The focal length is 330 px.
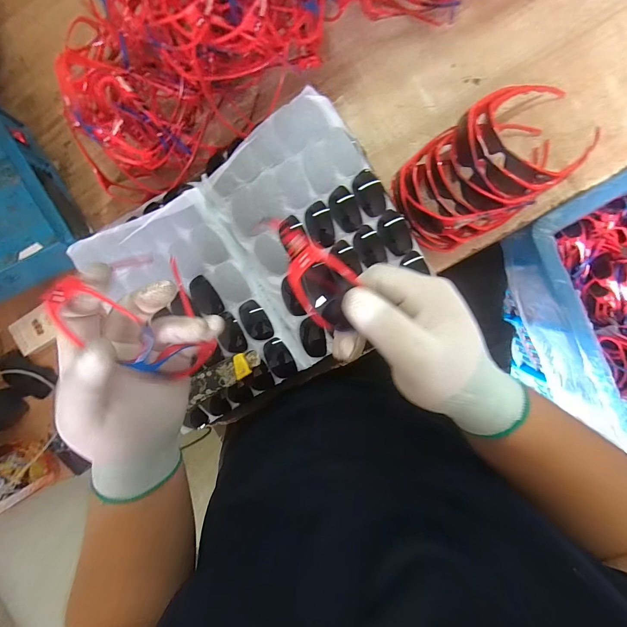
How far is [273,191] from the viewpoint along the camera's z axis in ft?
1.31

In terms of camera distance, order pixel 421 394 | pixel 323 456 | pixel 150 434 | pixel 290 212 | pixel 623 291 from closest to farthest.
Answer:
pixel 421 394, pixel 150 434, pixel 323 456, pixel 290 212, pixel 623 291

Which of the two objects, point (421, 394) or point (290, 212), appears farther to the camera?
point (290, 212)

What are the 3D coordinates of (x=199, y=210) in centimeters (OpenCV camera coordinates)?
(-14.6, -13.3, 42.0)

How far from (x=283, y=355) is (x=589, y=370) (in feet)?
1.45

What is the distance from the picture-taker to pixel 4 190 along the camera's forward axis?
0.43m

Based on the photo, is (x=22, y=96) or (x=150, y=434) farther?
(x=22, y=96)

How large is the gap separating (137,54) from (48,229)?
0.839 ft

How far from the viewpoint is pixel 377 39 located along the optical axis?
17.98 inches

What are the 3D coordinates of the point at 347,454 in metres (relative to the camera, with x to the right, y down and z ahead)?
(0.035, 0.146, 0.338)

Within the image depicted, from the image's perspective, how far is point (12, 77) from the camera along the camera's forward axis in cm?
52.2

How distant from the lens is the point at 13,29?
0.51 m

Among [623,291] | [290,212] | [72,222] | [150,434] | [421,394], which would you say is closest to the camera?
[421,394]

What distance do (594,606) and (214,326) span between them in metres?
0.28

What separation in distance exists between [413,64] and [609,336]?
64.4 cm

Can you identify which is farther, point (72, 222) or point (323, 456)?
point (72, 222)

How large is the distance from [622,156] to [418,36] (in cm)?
32.0

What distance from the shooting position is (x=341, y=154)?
15.44 inches

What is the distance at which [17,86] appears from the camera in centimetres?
52.7

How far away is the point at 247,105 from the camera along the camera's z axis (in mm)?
494

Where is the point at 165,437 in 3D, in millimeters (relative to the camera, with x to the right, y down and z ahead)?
(-117, 98, 257)

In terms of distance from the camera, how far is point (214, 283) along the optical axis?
0.43 metres

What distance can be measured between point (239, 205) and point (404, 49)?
1.062ft
